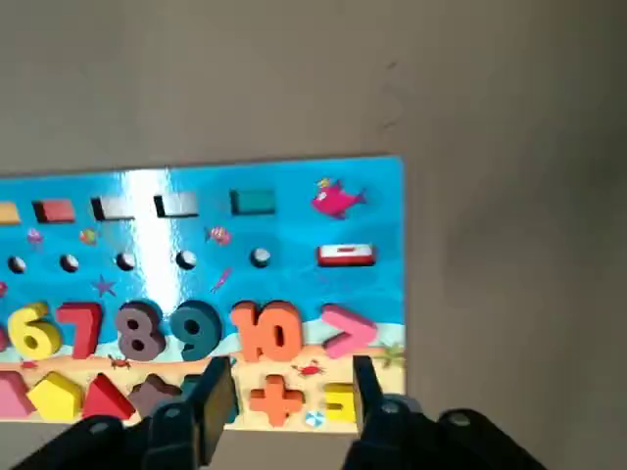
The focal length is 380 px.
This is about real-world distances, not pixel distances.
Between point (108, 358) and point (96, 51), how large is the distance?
0.188m

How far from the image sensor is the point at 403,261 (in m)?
0.210

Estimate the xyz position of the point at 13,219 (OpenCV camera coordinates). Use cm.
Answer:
(-18.3, -1.0, 22.8)

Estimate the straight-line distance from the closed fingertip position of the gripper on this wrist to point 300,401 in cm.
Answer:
9.7

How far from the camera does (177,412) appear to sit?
10.5cm

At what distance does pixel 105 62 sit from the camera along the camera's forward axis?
0.198 meters

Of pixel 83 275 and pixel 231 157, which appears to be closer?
pixel 231 157

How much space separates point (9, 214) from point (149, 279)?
93mm

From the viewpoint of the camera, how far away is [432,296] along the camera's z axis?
0.218 meters

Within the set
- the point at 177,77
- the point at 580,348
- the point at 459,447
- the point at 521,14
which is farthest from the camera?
the point at 580,348

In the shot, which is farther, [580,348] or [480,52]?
[580,348]

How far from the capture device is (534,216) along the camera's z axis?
198 millimetres

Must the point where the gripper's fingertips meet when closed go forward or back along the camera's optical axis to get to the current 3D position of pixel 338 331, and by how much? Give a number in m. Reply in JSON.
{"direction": "forward", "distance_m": 0.070}

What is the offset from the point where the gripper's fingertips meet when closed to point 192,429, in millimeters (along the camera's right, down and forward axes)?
(-25, -2, -54)

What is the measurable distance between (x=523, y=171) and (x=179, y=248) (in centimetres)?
19.1

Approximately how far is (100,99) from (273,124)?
0.317 ft

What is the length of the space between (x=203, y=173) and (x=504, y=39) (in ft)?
0.533

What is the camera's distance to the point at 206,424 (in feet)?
0.371

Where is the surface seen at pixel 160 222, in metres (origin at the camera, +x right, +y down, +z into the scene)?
(-0.089, -0.008, 0.217)

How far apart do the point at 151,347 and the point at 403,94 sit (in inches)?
8.18

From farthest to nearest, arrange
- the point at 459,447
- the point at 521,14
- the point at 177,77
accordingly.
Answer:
the point at 177,77 → the point at 521,14 → the point at 459,447

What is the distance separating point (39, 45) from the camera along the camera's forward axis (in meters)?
0.199

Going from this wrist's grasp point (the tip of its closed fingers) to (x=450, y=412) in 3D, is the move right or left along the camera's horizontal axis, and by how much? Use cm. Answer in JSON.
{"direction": "right", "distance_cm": 4.6}

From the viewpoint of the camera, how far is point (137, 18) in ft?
0.623

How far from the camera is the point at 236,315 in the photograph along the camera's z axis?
223 mm

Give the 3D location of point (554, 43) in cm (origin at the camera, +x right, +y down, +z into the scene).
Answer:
(11.1, -8.9, 17.4)

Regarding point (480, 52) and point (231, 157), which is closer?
point (480, 52)
